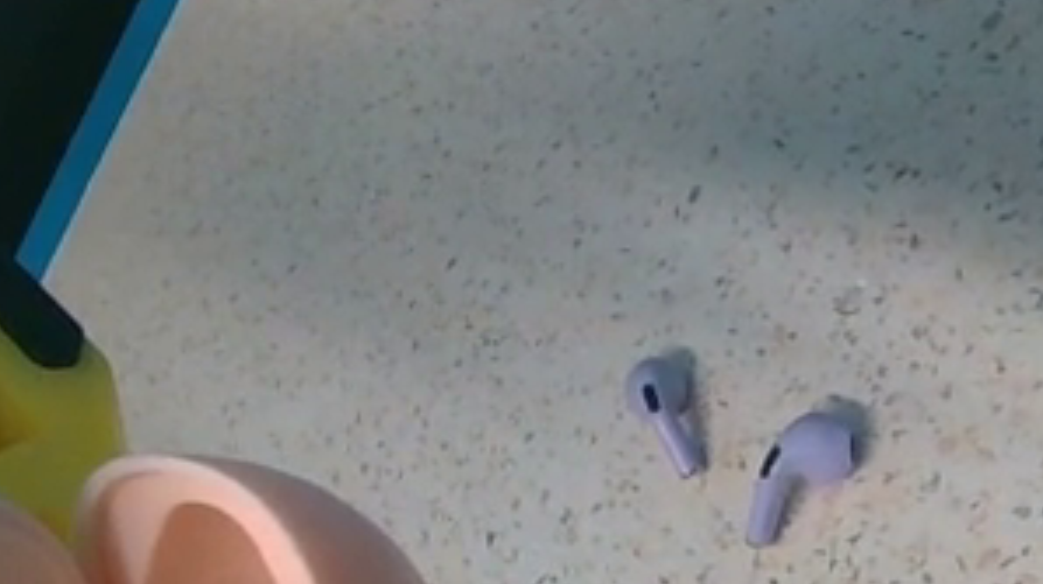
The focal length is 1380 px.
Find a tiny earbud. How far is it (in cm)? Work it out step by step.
Pixel: (813, 452)
Edges: (750, 511), (853, 422)
Apparent size = √((853 - 750)² + (511 - 422)²) = 136 px
Physical size ≈ 2.9 cm
Distance from the camera = focal length × physical size / apparent size = 1380 × 2.9 / 136 = 29.4 cm
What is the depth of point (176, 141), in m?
0.604
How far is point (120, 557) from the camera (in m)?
0.085
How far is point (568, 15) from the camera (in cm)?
42.6
